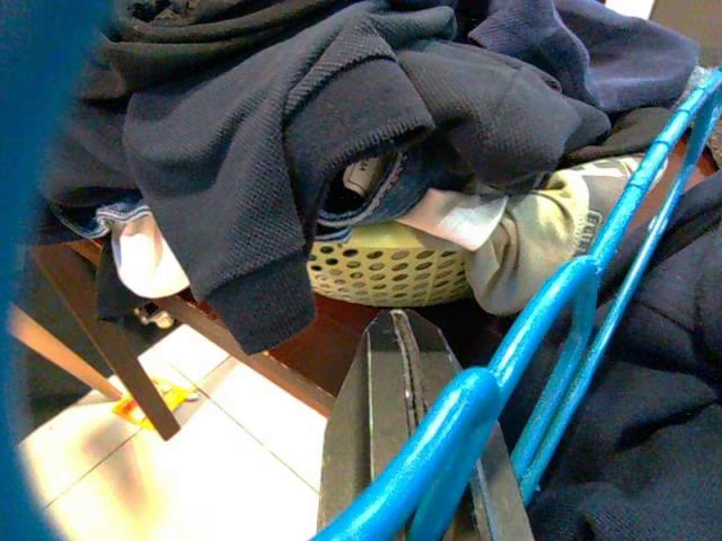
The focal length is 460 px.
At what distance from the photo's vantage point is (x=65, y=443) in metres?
0.981

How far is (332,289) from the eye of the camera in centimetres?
25.1

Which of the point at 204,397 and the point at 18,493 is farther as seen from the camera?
the point at 204,397

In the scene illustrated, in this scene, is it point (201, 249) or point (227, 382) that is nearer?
point (201, 249)

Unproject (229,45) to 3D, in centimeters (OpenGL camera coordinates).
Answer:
(-4.6, 7.7, -16.1)

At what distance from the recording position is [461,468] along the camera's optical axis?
0.200ft

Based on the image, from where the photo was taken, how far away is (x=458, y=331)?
258mm

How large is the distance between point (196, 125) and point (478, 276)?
12.3 centimetres

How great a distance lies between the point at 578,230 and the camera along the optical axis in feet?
0.592

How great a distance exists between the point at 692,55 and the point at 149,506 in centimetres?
100.4

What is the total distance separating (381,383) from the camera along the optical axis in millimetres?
77

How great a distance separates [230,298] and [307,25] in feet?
0.354

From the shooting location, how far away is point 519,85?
0.390 ft

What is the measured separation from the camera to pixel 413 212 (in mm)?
167

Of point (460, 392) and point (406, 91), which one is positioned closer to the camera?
point (460, 392)

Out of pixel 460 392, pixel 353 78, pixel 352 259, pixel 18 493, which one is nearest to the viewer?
pixel 460 392

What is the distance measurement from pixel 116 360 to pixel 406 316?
88.1 cm

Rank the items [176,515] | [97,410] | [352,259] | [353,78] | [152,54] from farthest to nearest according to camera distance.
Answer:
[97,410] > [176,515] > [352,259] > [152,54] > [353,78]

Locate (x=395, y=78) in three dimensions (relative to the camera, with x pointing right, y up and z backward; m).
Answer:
(0.008, 0.046, -0.112)

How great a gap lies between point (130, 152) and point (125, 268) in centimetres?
10.3

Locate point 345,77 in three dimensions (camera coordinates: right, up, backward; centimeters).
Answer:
(-0.4, 4.6, -11.1)

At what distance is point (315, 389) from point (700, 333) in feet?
0.575

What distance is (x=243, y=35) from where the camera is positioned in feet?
0.531
